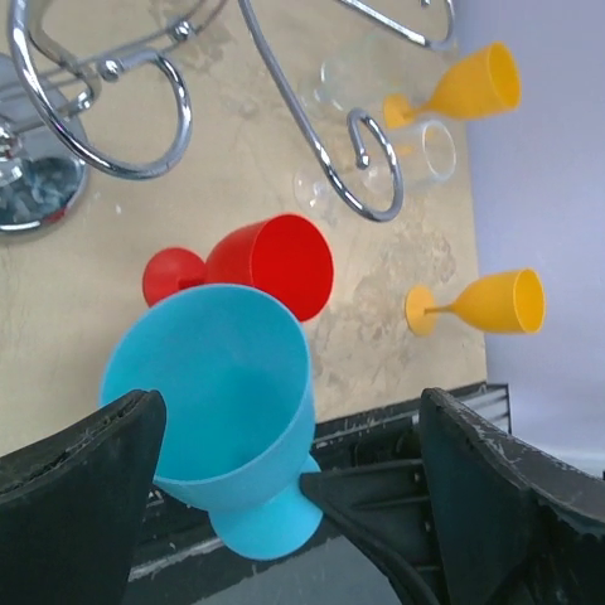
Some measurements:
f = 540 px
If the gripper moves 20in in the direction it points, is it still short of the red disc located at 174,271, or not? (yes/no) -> No.
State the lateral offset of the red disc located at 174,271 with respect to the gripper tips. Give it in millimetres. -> 129mm to the left.
